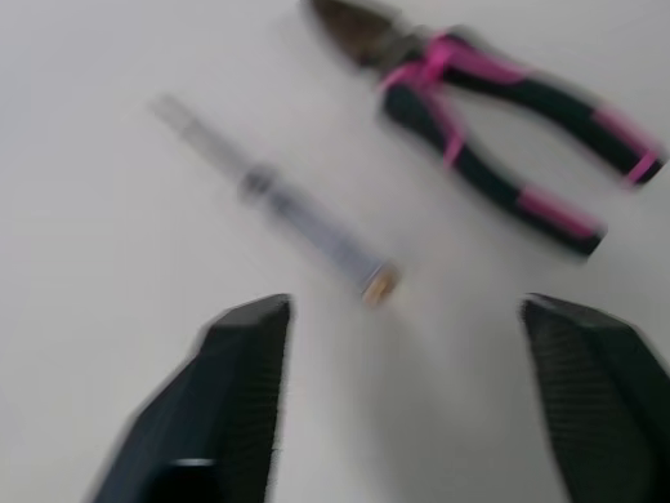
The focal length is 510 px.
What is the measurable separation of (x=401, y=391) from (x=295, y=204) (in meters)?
0.077

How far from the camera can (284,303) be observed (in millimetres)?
103

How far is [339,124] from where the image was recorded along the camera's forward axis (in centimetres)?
20.2

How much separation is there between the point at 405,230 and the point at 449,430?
7.0cm

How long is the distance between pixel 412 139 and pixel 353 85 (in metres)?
0.036

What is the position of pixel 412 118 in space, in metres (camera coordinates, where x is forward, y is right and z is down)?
(0.184, 0.028, -0.048)

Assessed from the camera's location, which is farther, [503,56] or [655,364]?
[503,56]

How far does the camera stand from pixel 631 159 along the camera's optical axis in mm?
169

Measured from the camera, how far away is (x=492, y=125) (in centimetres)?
19.4

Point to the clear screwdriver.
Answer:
(271, 195)

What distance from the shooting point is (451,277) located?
0.562 feet

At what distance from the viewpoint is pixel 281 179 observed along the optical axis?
0.194 meters

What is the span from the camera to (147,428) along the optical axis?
66mm

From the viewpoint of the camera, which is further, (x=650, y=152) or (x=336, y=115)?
(x=336, y=115)

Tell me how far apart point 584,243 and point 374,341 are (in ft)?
0.249

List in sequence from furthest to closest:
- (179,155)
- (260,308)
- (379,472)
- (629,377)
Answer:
(179,155) > (379,472) > (260,308) > (629,377)

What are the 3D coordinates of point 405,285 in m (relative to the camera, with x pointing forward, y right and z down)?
(0.172, 0.024, 0.012)

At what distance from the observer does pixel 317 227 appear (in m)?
0.184
